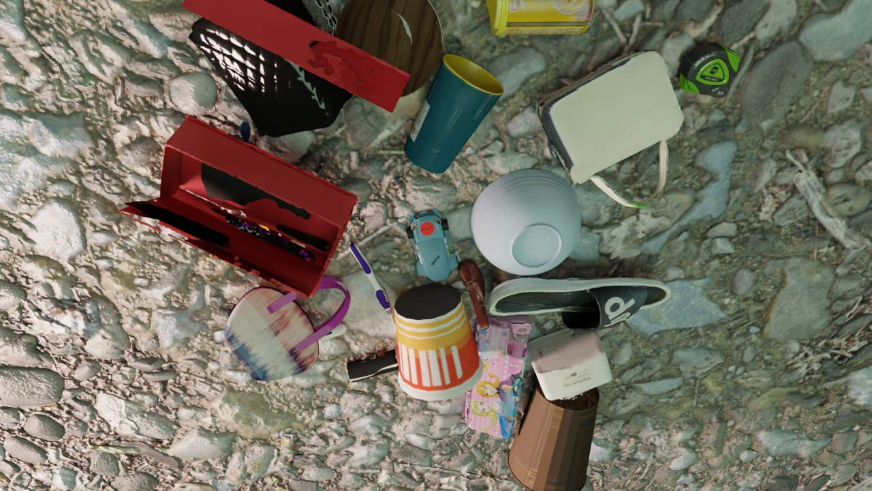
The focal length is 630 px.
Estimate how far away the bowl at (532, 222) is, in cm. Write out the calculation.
Edges: (469, 222), (580, 222)
Real size ~ 14.6 cm
Size in pixels = 580 - 469 = 111 px
Distance from the camera = focal length * real size / size in pixels = 630 * 14.6 / 111 = 82.9 cm
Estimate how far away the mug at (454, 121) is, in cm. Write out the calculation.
Edges: (478, 64), (425, 170)
Real size ~ 13.7 cm
Size in pixels = sqrt((478 - 425)**2 + (170 - 64)**2) = 119 px
Distance from the camera = focal length * real size / size in pixels = 630 * 13.7 / 119 = 72.5 cm
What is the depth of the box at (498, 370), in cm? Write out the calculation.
Edges: (504, 317), (484, 433)
Real size ~ 18.3 cm
Size in pixels = sqrt((504 - 484)**2 + (433 - 317)**2) = 118 px
Distance from the camera = focal length * real size / size in pixels = 630 * 18.3 / 118 = 97.7 cm
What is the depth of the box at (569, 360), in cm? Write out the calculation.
Edges: (536, 376), (603, 349)
Real size ~ 11.0 cm
Size in pixels = sqrt((603 - 536)**2 + (376 - 349)**2) = 72 px
Distance from the camera = focal length * real size / size in pixels = 630 * 11.0 / 72 = 96.2 cm
